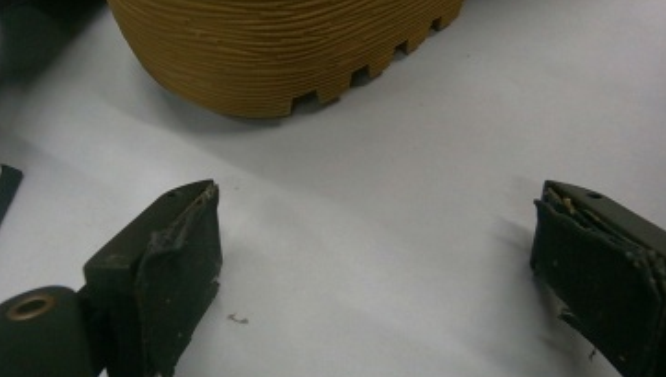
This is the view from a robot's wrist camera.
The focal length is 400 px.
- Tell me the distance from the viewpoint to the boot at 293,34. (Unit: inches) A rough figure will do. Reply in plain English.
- Relative to the camera, the boot at 293,34 sits at a depth of 4 inches.
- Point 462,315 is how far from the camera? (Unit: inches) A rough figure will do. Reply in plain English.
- From the viewpoint of this photo, point 462,315 is 4 inches away.
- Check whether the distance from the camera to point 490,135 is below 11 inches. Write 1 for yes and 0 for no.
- 1
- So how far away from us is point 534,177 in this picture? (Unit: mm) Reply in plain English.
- The camera sees point 534,177 at a depth of 114 millimetres.
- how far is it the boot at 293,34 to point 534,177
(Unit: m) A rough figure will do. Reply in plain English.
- Point 534,177 lies at a distance from the boot at 293,34 of about 0.08 metres.
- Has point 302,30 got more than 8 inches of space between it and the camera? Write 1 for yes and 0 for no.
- 0
